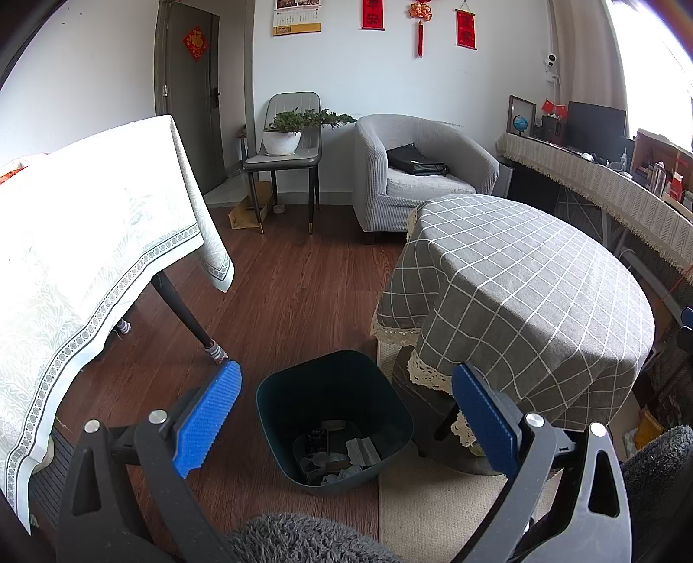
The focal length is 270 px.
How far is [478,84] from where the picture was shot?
1.230 m

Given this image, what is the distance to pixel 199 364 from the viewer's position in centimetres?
76.4

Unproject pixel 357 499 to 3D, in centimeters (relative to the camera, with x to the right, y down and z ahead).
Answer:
(2.9, 49.1, 47.2)

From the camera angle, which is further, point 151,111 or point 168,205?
point 151,111

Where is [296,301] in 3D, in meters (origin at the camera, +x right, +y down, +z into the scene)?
(-0.185, 0.054, 1.027)

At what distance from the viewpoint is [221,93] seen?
1.987 metres

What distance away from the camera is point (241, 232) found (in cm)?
151.8

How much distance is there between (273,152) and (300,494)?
1.539 metres

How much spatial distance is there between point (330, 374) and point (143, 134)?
0.576 metres

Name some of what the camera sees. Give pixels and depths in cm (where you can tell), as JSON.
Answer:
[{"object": "round worktop", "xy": [520, 295], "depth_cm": 24.8}, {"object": "dark bin", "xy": [334, 416], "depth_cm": 61.6}, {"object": "white-clothed table", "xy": [87, 225]}, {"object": "grey armchair", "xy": [416, 173], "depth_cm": 125.2}, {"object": "potted plant", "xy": [284, 130], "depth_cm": 118.8}, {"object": "wooden floor", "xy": [286, 286], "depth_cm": 109.9}]

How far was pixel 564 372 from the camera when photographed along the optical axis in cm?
19.5

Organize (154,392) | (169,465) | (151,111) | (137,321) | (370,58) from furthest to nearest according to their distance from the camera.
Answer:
(151,111), (370,58), (137,321), (154,392), (169,465)

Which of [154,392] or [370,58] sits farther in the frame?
[370,58]

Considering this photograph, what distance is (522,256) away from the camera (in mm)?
319

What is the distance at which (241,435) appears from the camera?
592 mm

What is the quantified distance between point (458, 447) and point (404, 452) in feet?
0.522

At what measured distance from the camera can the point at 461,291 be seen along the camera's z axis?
27.3cm

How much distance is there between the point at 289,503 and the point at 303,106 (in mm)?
1862
